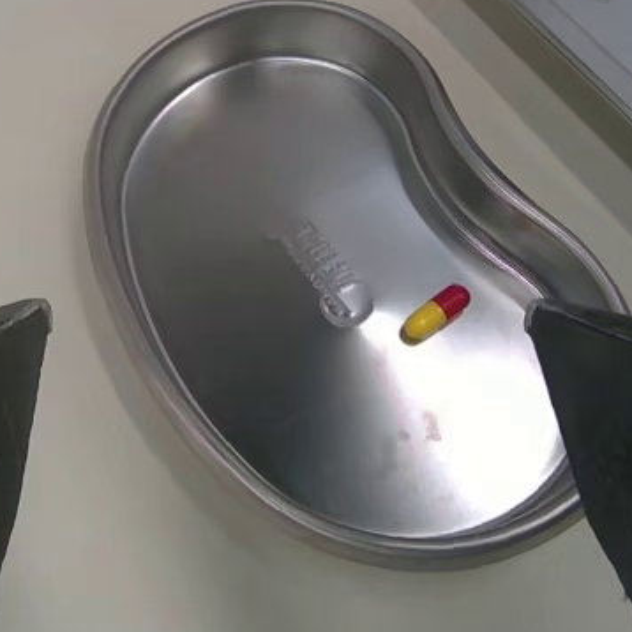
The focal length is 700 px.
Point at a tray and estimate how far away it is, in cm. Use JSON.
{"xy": [292, 186], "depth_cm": 22.1}
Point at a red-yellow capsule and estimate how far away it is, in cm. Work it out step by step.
Position in the image: (442, 309)
Edges: (405, 338), (465, 289)
Span in the image = √((465 − 405)² + (338 − 289)²) = 77 px
True span ≈ 2.2 cm
Depth = focal length × true span / span in the image = 700 × 2.2 / 77 = 20.0 cm
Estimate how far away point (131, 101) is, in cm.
21.9
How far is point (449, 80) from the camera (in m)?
0.24
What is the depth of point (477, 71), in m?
0.24
